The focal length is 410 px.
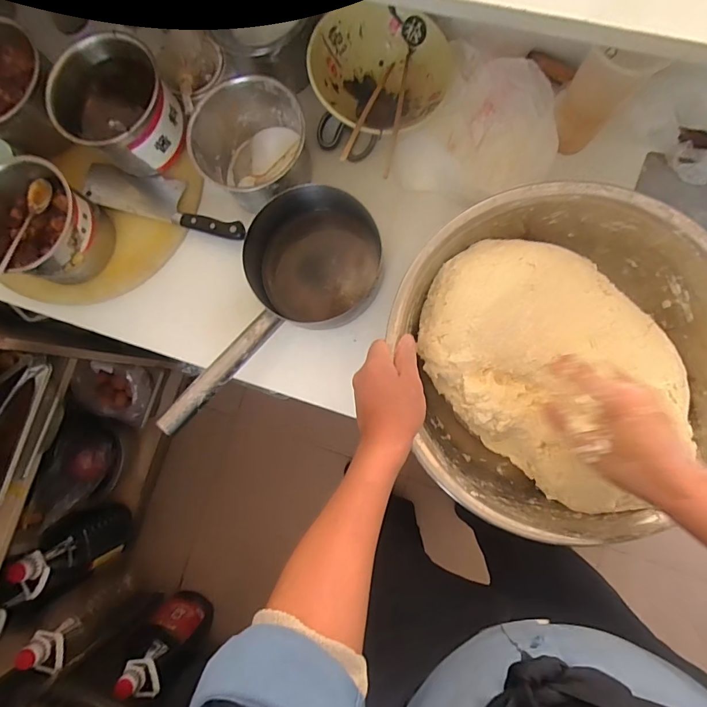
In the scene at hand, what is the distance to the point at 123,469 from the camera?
1.127m

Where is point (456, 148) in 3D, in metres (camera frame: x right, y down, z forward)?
(0.147, -0.292, 0.584)

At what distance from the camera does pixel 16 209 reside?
1.880 ft

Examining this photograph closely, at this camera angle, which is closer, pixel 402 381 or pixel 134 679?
pixel 402 381

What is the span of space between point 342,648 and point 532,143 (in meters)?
0.620

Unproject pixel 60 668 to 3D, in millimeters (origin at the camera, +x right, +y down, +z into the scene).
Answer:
(-645, 693, 901)

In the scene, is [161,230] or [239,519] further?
[239,519]

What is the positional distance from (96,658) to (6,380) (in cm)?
73.6

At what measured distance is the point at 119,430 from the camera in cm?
111.2

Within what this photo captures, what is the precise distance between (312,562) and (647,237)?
50.0 centimetres

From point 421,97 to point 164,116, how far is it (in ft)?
1.172

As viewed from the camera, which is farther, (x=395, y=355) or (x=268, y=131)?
(x=268, y=131)

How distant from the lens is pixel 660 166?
555mm

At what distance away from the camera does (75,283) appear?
0.588 m

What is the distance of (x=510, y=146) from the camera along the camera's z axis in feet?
1.878

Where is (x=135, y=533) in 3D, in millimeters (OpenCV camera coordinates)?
(-639, 528, 1201)

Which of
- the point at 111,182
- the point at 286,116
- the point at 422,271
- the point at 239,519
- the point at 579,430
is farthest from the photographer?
the point at 239,519

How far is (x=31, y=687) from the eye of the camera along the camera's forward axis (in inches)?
33.50

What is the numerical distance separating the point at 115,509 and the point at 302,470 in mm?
549

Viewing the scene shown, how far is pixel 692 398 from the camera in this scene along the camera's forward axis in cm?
48.4

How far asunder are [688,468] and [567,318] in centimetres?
20.4

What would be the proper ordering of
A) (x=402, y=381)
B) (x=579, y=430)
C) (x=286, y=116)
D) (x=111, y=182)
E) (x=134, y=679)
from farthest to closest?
(x=134, y=679) > (x=111, y=182) > (x=286, y=116) > (x=402, y=381) > (x=579, y=430)

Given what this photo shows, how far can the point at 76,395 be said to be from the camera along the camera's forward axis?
3.326 feet
